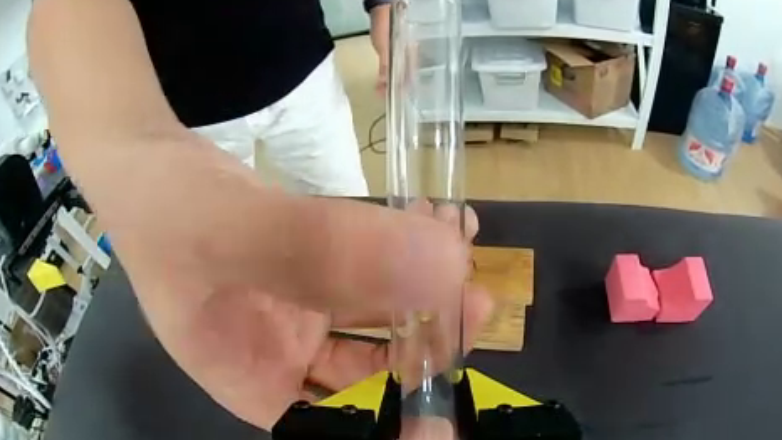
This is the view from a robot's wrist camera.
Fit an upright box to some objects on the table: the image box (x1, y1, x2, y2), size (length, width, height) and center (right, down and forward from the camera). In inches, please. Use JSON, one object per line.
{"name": "pink block", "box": [653, 257, 713, 322], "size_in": [1.6, 1.6, 1.6], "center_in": [9.0, 2.2, 8.3]}
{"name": "pink block", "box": [606, 254, 659, 322], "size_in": [1.7, 1.5, 1.4], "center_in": [7.4, 2.1, 9.0]}

